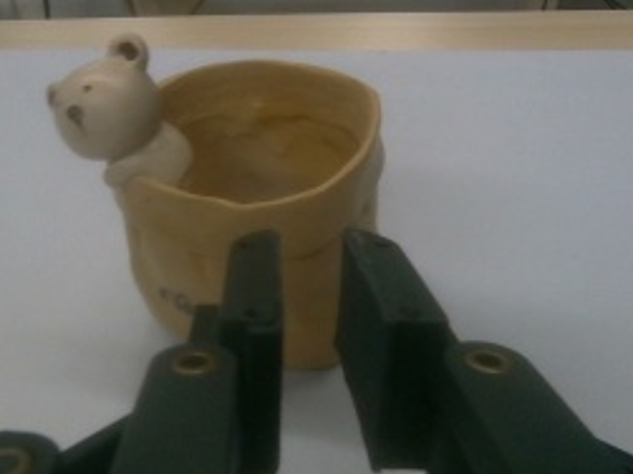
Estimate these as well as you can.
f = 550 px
Prompt: Depth of point x=109, y=303 from the viewer in centimetres?
Response: 21.1 centimetres

Prompt: What's the z-distance of point x=81, y=23 from the camera in centimetres?
Response: 46.4 centimetres

Prompt: How far away does point x=520, y=34 sit from the point where this was shot in centimetres?
Response: 37.0 centimetres

Prompt: Say whether point x=1, y=1 is located less than 350 centimetres from the camera that shot this. Yes or no?
Response: Yes

Prompt: Could you figure out which of point x=563, y=54 and point x=225, y=376 is farther away?
Response: Point x=563, y=54

Prompt: How far is point x=422, y=243 located from point x=563, y=54 in centimetres?
Response: 16.6 centimetres

